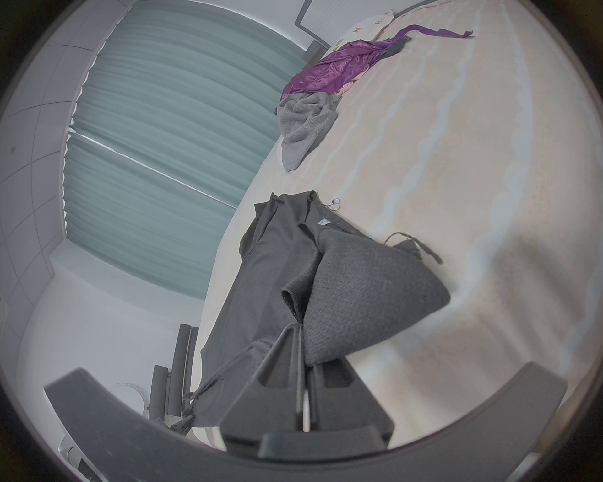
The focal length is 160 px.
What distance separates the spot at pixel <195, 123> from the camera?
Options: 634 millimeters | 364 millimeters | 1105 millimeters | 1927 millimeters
1105 millimeters
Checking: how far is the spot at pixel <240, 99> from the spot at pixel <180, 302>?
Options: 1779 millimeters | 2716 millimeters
2716 millimeters
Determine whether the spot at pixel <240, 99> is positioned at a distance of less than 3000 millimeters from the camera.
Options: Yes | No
Yes
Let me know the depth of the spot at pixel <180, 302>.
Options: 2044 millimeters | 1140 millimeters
2044 millimeters
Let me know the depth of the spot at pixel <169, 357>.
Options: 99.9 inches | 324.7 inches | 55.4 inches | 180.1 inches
55.4 inches
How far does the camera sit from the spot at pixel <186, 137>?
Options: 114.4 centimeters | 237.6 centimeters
114.4 centimeters
